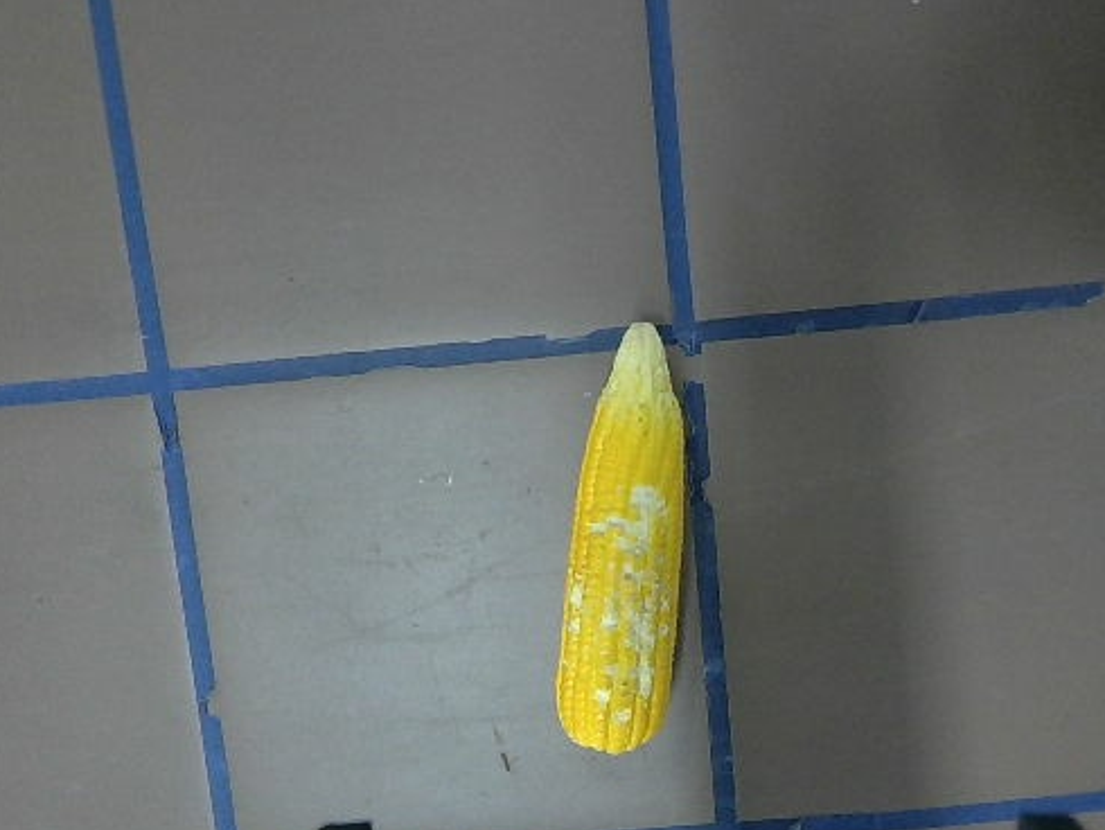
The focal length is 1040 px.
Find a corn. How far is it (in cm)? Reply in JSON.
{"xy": [623, 583], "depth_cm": 44.2}
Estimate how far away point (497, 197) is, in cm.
46.5
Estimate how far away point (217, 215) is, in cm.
46.8
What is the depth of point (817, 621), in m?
0.492
